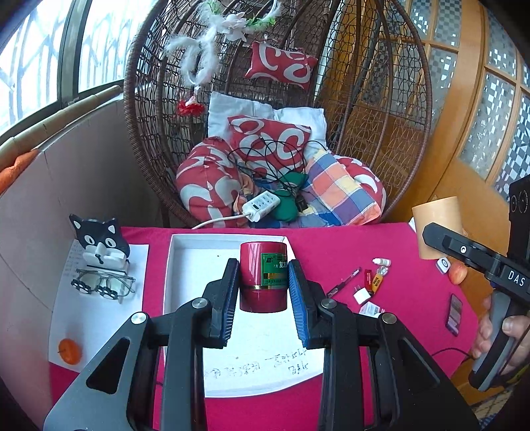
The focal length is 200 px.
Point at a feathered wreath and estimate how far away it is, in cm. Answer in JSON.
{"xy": [215, 43], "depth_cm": 37.3}
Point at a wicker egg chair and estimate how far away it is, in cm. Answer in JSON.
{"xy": [280, 98], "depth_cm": 91.2}
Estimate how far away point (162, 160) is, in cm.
49.3
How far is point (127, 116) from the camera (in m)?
0.302
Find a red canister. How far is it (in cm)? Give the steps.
Position in the image: (263, 277)
Edge pixels: (263, 241), (263, 313)
Apparent size = 313 - 241 = 72 px
True size ~ 4.0 cm
Distance from the camera = focal length * true size / apparent size = 200 * 4.0 / 72 = 11.1 cm
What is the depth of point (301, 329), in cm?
7.2
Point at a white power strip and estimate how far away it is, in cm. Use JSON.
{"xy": [262, 206], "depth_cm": 54.6}
